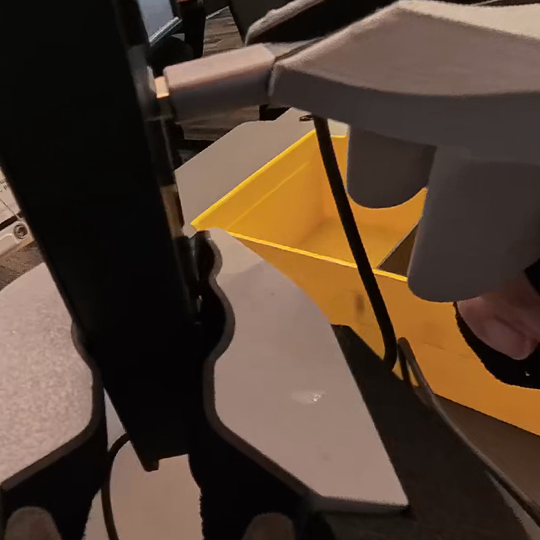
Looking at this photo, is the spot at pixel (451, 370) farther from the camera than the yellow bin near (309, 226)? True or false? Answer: False
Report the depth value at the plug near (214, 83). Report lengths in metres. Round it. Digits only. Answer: 0.08
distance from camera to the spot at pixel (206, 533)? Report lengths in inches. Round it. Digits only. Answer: 11
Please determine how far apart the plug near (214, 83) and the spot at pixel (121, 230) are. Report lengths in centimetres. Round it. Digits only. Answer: 3
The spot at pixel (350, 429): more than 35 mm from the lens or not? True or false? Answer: True
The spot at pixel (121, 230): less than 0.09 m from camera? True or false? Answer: True
